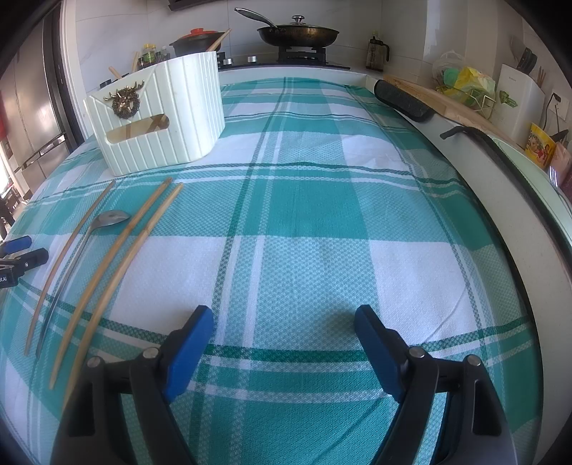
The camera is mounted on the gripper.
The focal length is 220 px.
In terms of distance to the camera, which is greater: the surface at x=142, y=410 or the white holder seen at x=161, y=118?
The white holder seen at x=161, y=118

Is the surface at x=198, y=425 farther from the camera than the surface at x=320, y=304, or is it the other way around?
The surface at x=320, y=304

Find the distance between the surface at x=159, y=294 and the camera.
124mm

